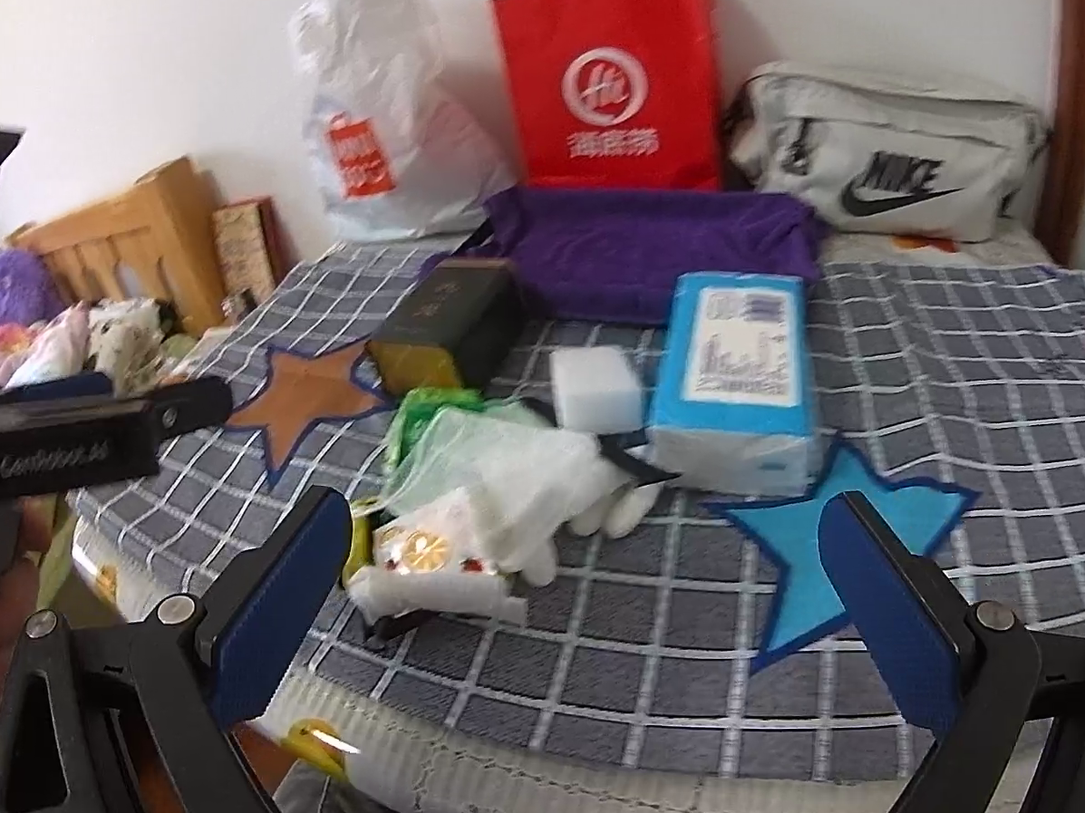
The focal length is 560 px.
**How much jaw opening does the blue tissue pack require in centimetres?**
Looks like 9.1 cm.

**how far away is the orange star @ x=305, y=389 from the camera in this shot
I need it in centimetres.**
44.6 cm.

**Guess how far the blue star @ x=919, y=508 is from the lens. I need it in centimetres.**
27.0 cm from the camera.

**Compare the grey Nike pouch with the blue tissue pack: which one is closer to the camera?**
Should be the blue tissue pack.

